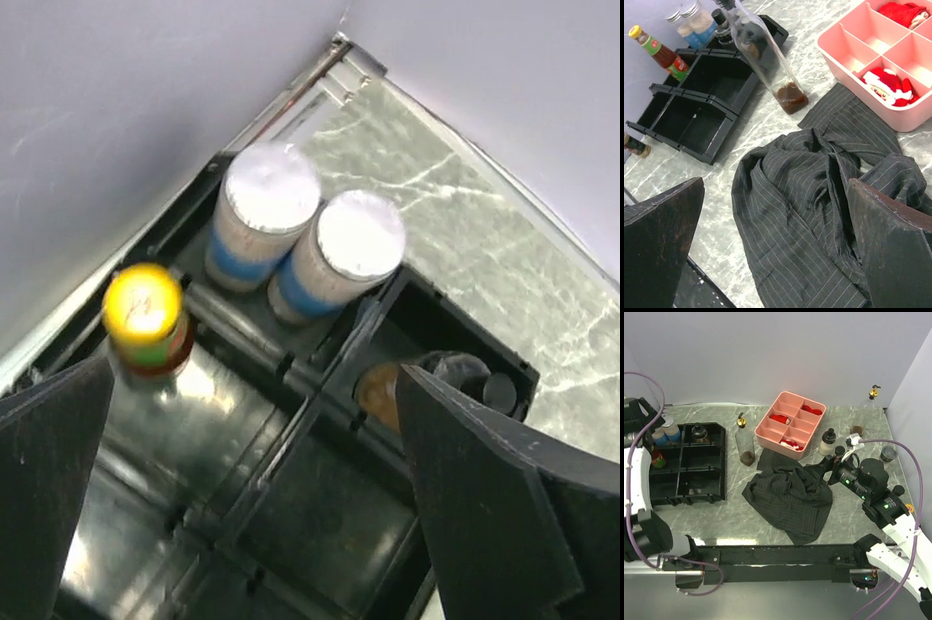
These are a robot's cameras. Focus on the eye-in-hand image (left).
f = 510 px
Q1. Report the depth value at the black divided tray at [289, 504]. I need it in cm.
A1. 40.2cm, roughly.

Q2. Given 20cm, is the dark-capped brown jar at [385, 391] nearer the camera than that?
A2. No

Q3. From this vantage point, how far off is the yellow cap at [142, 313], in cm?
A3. That's 21.8cm.

